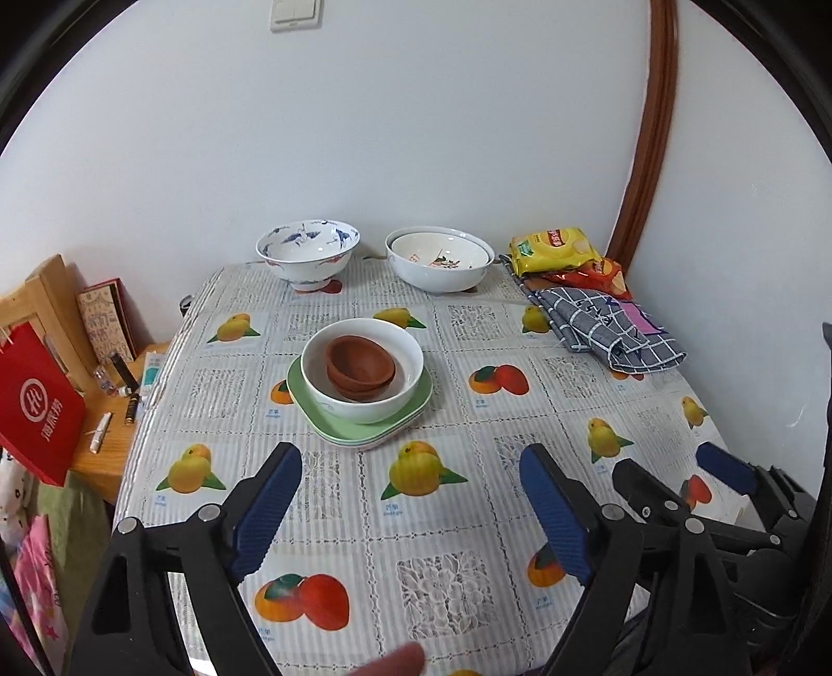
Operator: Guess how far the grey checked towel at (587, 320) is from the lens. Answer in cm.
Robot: about 43.2 centimetres
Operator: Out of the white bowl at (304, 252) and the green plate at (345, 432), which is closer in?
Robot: the green plate
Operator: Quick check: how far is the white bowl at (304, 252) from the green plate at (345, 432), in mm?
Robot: about 409 millimetres
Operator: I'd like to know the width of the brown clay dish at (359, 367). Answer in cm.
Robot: about 7.3 centimetres
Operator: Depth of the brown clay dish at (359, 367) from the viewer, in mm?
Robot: about 340 millimetres
